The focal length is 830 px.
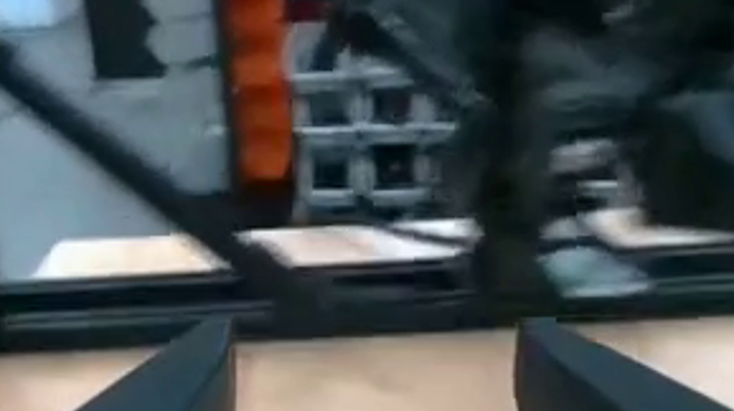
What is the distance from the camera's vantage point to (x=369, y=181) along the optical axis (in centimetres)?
216.9

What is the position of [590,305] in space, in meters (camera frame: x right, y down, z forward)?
(0.140, 0.064, 0.538)

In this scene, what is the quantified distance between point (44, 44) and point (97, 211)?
249.8 cm

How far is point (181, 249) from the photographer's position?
0.647m

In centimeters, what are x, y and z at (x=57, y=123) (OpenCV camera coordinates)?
(-18.3, -4.9, 47.1)

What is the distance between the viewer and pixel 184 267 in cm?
61.1

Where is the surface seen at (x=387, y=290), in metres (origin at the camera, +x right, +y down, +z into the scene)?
(0.012, 0.056, 0.542)

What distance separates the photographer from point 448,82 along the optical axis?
22.01 inches

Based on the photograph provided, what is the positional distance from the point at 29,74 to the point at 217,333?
1.365 ft

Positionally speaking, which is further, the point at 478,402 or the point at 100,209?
the point at 100,209

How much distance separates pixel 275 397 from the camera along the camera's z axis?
47.4cm

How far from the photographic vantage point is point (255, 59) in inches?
99.32

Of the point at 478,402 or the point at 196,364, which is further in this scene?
the point at 478,402

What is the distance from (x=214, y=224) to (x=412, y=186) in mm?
1703

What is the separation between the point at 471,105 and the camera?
19.86 inches

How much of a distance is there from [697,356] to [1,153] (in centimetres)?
360.0

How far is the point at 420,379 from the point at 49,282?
281mm

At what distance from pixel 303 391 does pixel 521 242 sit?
16.5 centimetres

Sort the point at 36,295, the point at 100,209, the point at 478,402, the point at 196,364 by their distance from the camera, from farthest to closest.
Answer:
the point at 100,209, the point at 36,295, the point at 478,402, the point at 196,364

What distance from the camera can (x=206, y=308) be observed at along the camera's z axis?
1.751 feet

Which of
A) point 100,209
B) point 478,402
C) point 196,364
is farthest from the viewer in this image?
point 100,209

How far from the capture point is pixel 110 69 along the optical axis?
4.298 metres
